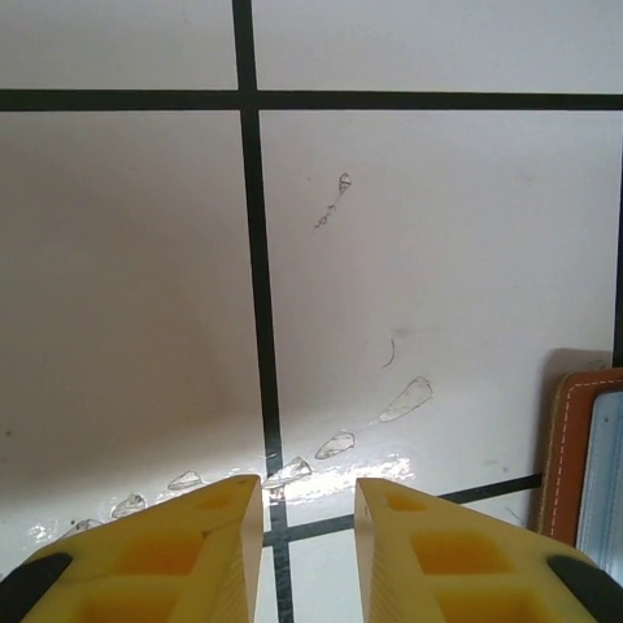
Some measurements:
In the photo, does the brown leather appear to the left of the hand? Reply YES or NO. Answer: NO
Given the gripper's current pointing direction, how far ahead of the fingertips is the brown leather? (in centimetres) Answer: I'd say 4.2 cm.
